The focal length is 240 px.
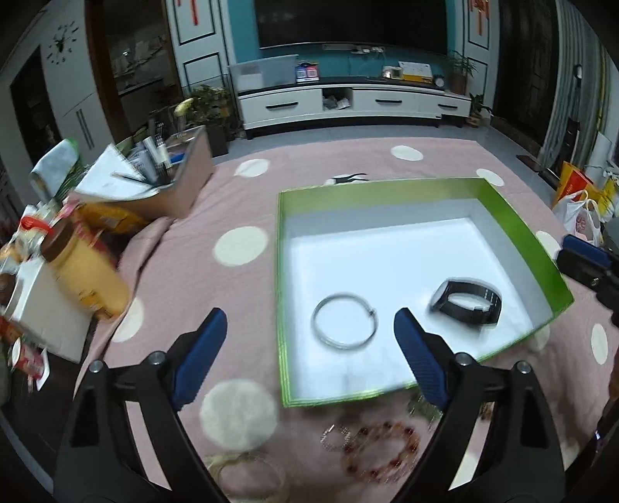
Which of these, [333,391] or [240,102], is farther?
[240,102]

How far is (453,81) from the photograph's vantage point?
155.5cm

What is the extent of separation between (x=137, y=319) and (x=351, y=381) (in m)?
0.25

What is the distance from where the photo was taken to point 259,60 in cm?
125.0

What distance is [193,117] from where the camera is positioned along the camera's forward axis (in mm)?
1491

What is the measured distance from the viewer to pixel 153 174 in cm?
32.5

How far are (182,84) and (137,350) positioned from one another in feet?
6.90

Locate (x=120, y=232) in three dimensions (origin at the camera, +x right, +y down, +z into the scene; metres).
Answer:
(-0.307, -0.020, 0.298)

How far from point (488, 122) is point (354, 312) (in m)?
3.08

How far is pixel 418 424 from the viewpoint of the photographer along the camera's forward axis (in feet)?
0.46

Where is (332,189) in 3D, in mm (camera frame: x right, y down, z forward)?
(24, -60, 251)

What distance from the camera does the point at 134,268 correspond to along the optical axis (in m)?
0.27

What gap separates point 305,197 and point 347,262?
8.7 centimetres

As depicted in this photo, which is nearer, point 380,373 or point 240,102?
point 380,373

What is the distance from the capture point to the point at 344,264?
0.873 feet

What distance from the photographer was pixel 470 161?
43.0 centimetres

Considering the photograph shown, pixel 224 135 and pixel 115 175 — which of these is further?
pixel 224 135
